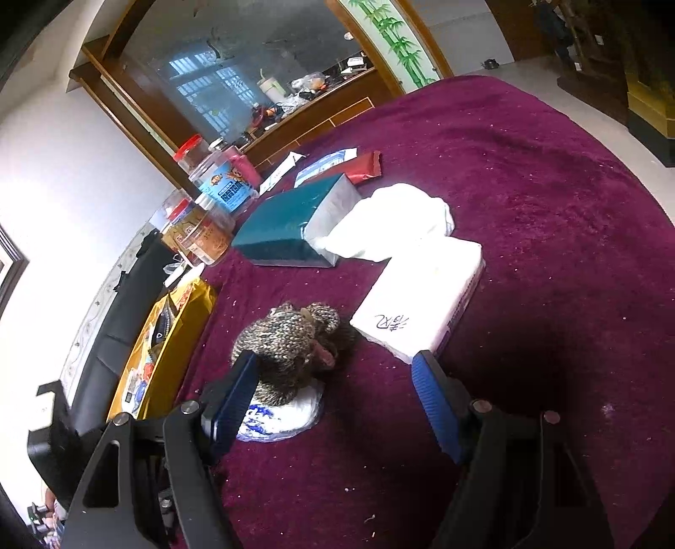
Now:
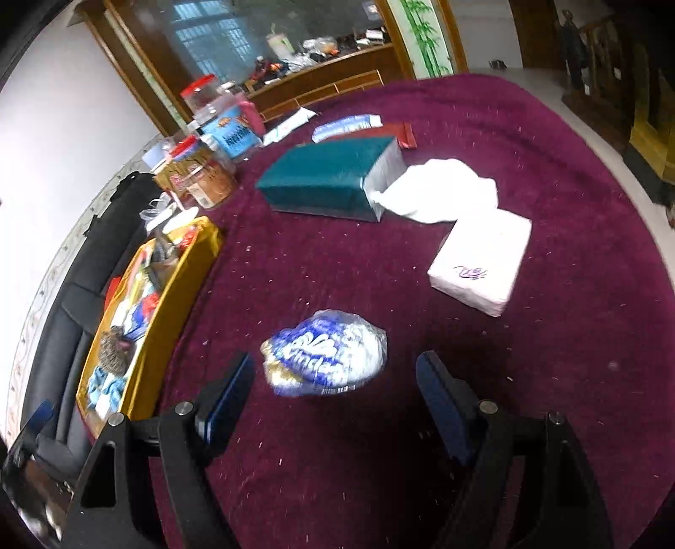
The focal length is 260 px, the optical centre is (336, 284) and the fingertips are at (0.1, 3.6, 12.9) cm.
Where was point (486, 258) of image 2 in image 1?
[412, 303]
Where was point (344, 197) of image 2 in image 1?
[294, 248]
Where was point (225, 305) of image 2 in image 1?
[213, 358]
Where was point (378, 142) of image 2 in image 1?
[326, 184]
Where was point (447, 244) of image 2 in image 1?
[373, 291]
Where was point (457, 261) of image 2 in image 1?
[379, 309]
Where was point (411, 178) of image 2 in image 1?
[356, 216]
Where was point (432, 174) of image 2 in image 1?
[377, 206]
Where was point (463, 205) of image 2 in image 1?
[409, 236]
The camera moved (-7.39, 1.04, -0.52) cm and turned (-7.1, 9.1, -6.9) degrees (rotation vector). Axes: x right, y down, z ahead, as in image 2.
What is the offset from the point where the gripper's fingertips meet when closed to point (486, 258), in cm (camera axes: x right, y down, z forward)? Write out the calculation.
Same point in image 1: (412, 303)
Lens distortion: too large to triangulate
Depth by eye ~ 14.3 cm
Right of the camera ~ 9.4 cm
Down from the camera ~ -1.6 cm
Offset = (right, down, depth) - fingertips = (9.4, -1.6, 14.3) - (0.1, 3.6, 12.9) = (9.3, -5.2, 1.4) cm
Is that point where the fingertips would close? no
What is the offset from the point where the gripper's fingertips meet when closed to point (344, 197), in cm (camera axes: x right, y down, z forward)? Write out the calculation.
Same point in image 1: (294, 248)
Lens distortion: small
Corrected for the turn = (294, 248) rotated by (7.1, -9.1, 6.9) degrees = (255, 205)
Disparity in x = 255 - 344 = -89 px
Pixels from centre = 255 - 336 = -81 px
Depth = (focal length * move right - pixels from centre * move ahead) / disparity = (260 * (-7.39) - (-81) * (-0.52)) / (-89) = (-1921.4 - 42.12) / (-89) = -1963.52 / (-89) = 22.1 cm
Right of the camera ~ 0.7 cm
Down from the camera ~ -7.6 cm
Offset = (right, down, depth) - fingertips = (0.7, -7.6, 22.1) - (0.1, 3.6, 12.9) = (0.6, -11.2, 9.2) cm
Is that point where the fingertips would close? no
